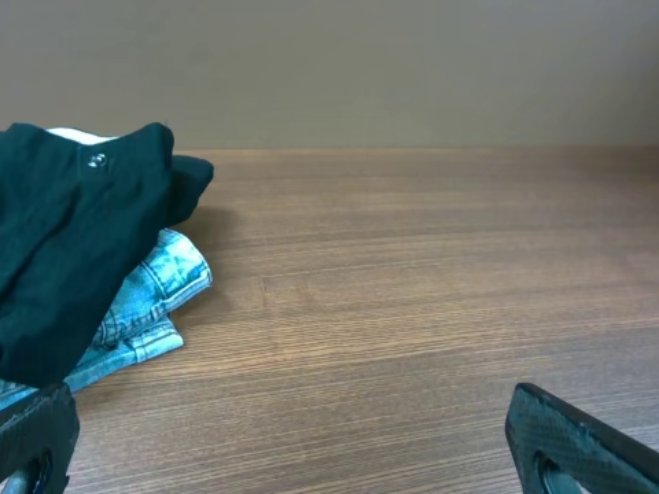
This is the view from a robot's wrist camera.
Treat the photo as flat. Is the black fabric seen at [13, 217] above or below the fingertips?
above
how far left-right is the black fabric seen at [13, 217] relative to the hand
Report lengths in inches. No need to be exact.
8 left
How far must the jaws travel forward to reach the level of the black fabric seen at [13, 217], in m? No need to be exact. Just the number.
0.21
